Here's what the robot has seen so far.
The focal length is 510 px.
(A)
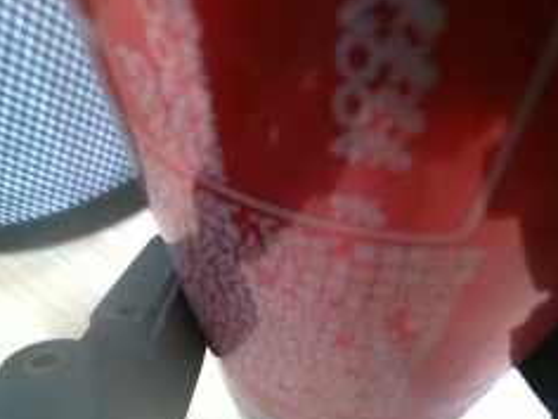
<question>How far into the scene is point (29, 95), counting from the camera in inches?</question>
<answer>approx. 6.5 inches</answer>
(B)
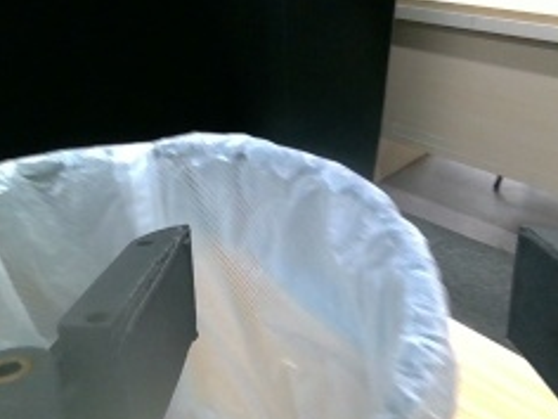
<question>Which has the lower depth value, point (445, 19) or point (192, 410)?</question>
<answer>point (192, 410)</answer>
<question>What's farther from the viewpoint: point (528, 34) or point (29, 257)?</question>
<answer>point (528, 34)</answer>
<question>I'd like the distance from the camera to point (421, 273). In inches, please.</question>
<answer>approx. 6.8 inches</answer>
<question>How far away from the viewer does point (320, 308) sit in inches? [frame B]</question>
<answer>approx. 11.0 inches</answer>
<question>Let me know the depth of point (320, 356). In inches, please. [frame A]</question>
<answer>approx. 2.4 inches</answer>
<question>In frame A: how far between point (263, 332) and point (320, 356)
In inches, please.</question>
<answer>approx. 0.3 inches</answer>
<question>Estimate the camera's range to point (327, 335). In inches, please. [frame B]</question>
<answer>approx. 11.1 inches</answer>
